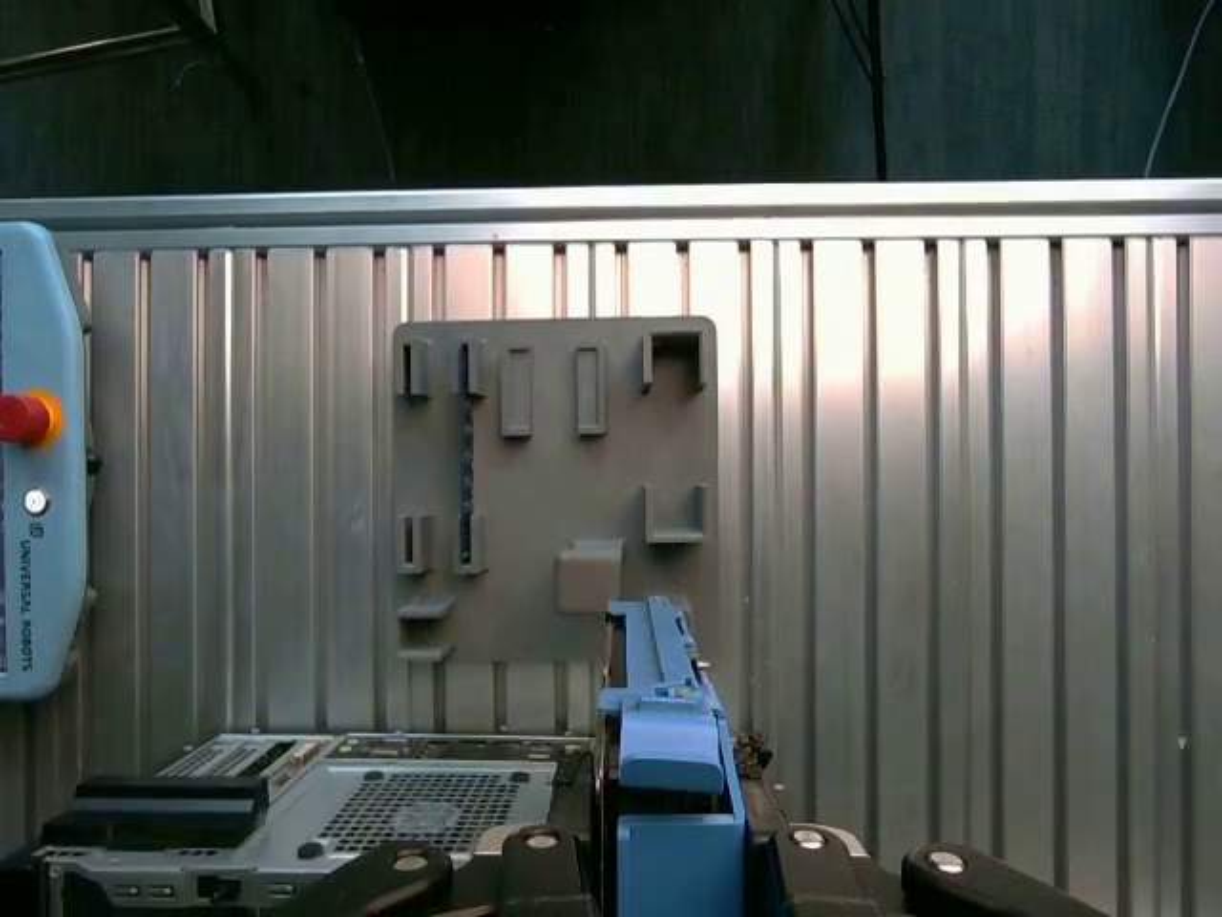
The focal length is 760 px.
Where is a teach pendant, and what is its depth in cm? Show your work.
Pixel: (29, 480)
Opposite edges: (44, 228), (44, 696)
Apparent size = 696 - 228 = 468 px
True size ≈ 28.6 cm
Depth = focal length · true size / apparent size = 760 · 28.6 / 468 = 46.4 cm
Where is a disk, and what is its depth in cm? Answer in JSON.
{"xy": [669, 734], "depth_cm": 13.3}
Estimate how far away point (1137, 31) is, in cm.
126.2
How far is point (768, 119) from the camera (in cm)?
126.6
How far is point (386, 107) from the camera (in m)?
1.30
